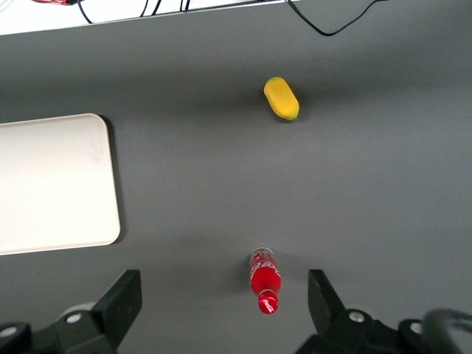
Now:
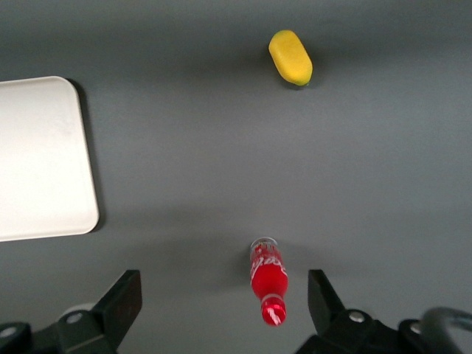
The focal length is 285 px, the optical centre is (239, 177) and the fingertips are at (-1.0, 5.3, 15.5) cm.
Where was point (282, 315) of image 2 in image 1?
[275, 305]
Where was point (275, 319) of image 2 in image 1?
[269, 308]
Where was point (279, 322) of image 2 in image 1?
[272, 310]
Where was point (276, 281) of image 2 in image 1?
[271, 280]
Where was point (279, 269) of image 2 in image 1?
[273, 271]
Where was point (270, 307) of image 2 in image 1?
[265, 298]
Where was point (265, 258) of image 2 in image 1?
[262, 263]
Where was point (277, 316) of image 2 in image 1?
[271, 306]
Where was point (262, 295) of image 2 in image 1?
[259, 291]
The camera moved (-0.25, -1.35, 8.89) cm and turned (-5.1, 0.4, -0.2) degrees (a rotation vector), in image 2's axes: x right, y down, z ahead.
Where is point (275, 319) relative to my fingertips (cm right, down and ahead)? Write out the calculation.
Same point in image 1: (269, 308)
Lens distortion: small
Without the rotation = (269, 308) rotated by (5.1, -0.4, 0.2) degrees = (266, 278)
Shift in y = 278 - 319 = -41 px
Pixels from centre = 278 - 177 = 101 px
Depth = (focal length * move down - pixels from centre * move ahead) / shift = (285 * (-1.35) - 101 * 8.89) / (-41) = (-384.75 - 897.89) / (-41) = -1282.64 / (-41) = 31.3 cm
Right of the camera: about 4.0 cm
Down from the camera: about 15.8 cm
Offset = (right, down, depth) - fingertips = (4.0, 15.8, 31.3) - (-1.0, 5.3, 15.5) = (5.0, 10.5, 15.8) cm
Between the fingers? no
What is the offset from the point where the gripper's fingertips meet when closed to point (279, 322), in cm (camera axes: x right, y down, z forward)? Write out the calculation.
Same point in image 1: (272, 310)
Lens distortion: small
Without the rotation = (272, 310) rotated by (5.1, -0.4, 0.2) degrees = (268, 280)
Shift in y = 280 - 322 = -42 px
Pixels from centre = 280 - 177 = 103 px
Depth = (focal length * move down - pixels from centre * move ahead) / shift = (285 * (-1.35) - 103 * 8.89) / (-42) = (-384.75 - 915.67) / (-42) = -1300.42 / (-42) = 31.0 cm
Right of the camera: about 4.4 cm
Down from the camera: about 16.0 cm
Offset = (right, down, depth) - fingertips = (4.4, 16.0, 31.0) - (-1.0, 5.3, 15.5) = (5.4, 10.7, 15.5) cm
Between the fingers? no
